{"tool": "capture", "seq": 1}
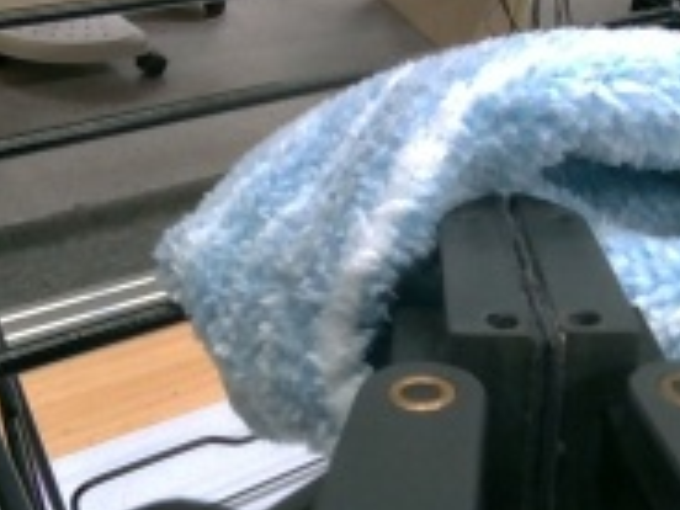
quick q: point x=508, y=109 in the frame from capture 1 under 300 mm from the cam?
Yes
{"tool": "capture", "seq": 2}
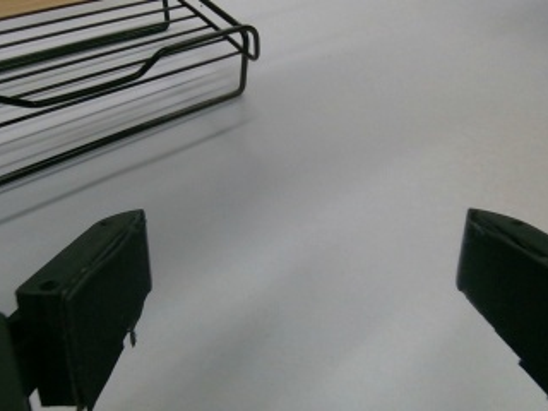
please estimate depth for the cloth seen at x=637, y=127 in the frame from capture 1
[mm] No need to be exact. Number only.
117
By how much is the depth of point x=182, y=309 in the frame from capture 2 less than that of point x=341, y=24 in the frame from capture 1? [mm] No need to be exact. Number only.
1929
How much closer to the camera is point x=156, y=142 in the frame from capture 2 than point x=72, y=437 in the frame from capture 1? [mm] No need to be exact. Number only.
221
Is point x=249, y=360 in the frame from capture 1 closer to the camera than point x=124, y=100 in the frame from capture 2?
Yes
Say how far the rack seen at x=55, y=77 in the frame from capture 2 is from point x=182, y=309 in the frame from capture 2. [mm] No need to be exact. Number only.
191
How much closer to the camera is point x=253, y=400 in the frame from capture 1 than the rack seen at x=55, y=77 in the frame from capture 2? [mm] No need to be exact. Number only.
132
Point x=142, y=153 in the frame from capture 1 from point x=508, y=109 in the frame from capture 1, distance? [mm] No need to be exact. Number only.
1557
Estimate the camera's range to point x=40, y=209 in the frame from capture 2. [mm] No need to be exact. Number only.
176
